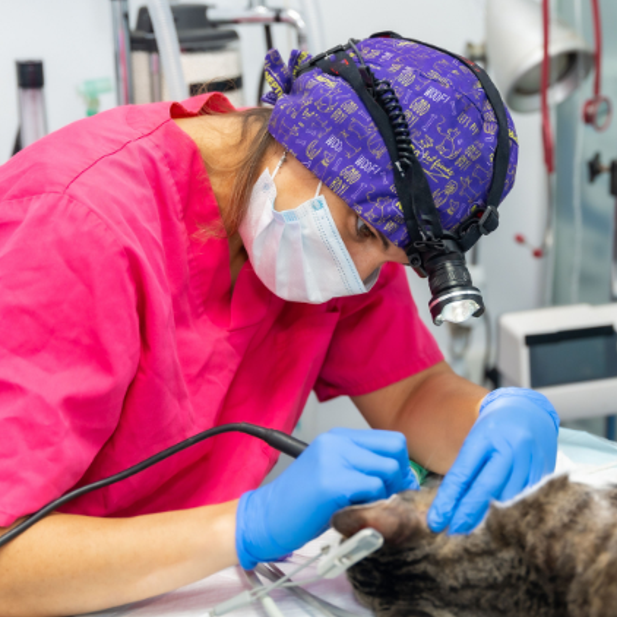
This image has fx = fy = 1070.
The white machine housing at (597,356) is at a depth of 143 cm.
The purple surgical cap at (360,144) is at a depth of 92 cm.
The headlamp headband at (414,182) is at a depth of 92 cm.
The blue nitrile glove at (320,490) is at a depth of 83 cm.
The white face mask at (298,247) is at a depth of 97 cm.
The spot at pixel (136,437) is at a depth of 90 cm.
